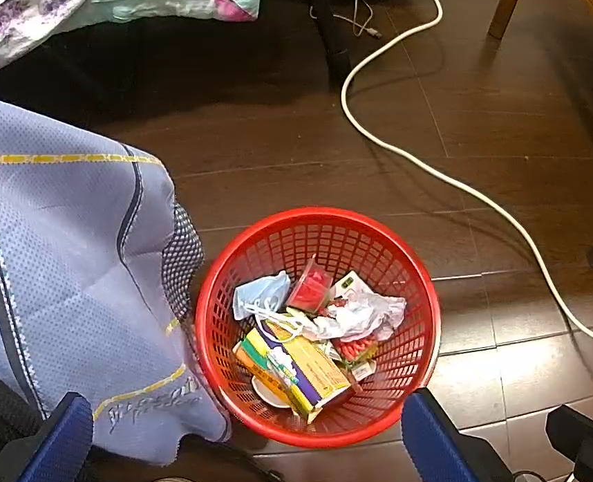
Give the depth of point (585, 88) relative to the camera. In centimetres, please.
73.6 cm
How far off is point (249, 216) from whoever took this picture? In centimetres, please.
59.3 cm
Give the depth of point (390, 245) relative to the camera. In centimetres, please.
38.1 cm
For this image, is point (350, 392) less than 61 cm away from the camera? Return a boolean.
true
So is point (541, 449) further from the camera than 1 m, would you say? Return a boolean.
false
